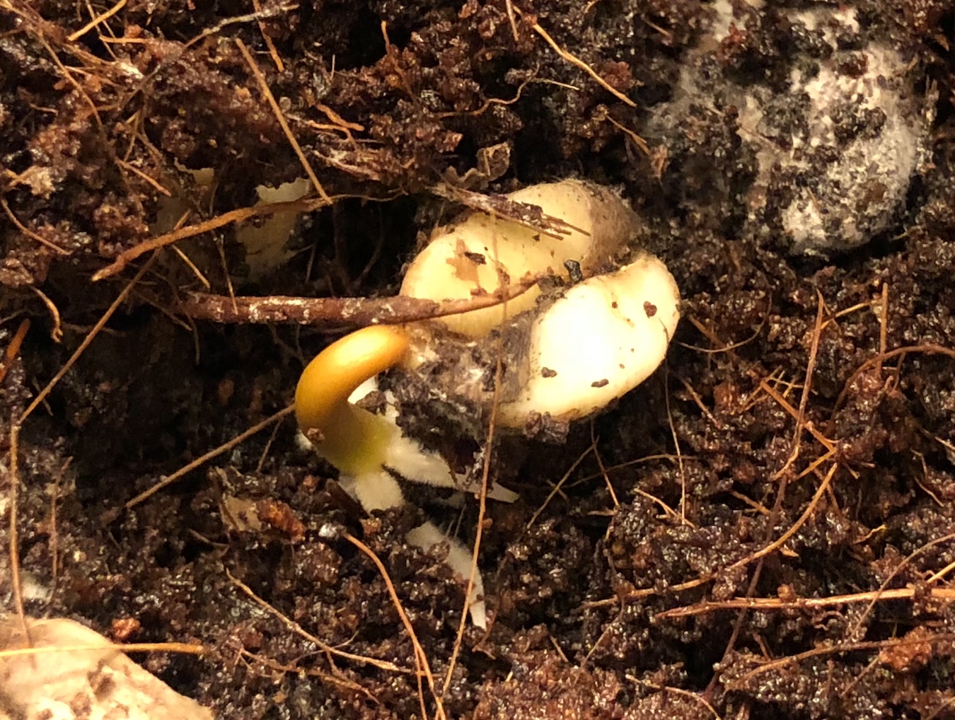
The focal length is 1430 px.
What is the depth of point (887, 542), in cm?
9.3
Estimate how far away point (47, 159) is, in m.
0.083
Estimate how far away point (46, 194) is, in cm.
8.4
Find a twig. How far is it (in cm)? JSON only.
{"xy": [340, 307], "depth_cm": 8.8}
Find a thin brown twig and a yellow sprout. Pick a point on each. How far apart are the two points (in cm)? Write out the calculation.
Thin brown twig: at (482, 515), depth ≈ 9.0 cm
Yellow sprout: at (333, 406), depth ≈ 8.8 cm
Difference across the image ≈ 1.1 cm
Depth difference = 9.0 - 8.8 = 0.2 cm
Total distance = sqrt(difference across the image^2 + depth difference^2) = sqrt(1.1^2 + 0.2^2) = 1.1 cm
